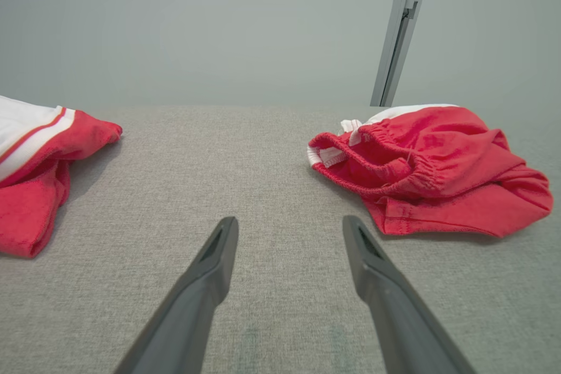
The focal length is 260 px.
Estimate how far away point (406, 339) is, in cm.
6.0
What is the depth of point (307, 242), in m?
0.187
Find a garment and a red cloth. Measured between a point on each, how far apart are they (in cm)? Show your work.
Garment: pixel (436, 175), depth: about 17.6 cm
Red cloth: pixel (21, 228), depth: about 16.2 cm
Offset across the image: about 27.7 cm
Depth offset = 17.6 - 16.2 = 1.4 cm
Distance = sqrt(offset across the image^2 + depth offset^2) = sqrt(27.7^2 + 1.4^2) = 27.7 cm
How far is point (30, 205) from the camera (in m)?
0.172
